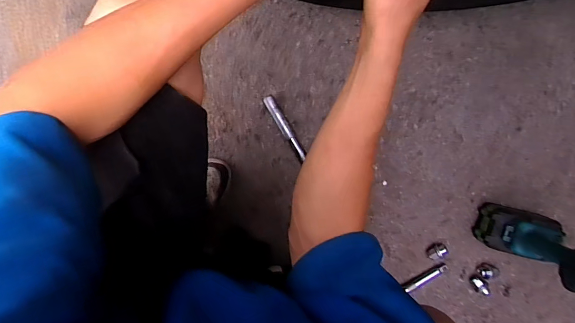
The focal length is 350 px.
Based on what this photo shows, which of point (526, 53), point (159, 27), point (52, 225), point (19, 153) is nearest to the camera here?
point (52, 225)

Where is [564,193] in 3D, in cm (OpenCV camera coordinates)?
(52.2, 6.0, 66.9)

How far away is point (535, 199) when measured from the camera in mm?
683

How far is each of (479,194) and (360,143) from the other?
18.44 inches

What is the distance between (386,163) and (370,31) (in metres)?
0.417

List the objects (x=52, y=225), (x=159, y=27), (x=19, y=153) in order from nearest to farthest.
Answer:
(x=52, y=225), (x=19, y=153), (x=159, y=27)

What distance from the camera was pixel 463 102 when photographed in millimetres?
677

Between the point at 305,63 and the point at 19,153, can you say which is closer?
the point at 19,153

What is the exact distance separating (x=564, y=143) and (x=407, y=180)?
0.289 meters

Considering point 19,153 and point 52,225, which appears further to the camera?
point 19,153

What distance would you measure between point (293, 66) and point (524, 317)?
2.232 feet

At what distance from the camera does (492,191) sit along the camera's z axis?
68.9cm

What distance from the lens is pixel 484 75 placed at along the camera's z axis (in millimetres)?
665

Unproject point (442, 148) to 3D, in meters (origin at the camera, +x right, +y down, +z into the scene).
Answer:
(0.298, -0.025, 0.684)

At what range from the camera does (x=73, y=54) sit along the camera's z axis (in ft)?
0.847

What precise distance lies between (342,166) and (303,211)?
0.230 feet

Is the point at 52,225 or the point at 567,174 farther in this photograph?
the point at 567,174

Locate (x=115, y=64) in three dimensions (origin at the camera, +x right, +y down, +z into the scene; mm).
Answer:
(-131, -74, 271)

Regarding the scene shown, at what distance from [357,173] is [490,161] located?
0.455 metres

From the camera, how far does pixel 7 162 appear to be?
0.205 meters

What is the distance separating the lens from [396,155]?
692 mm

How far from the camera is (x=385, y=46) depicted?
313 mm

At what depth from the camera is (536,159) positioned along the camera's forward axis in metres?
0.667
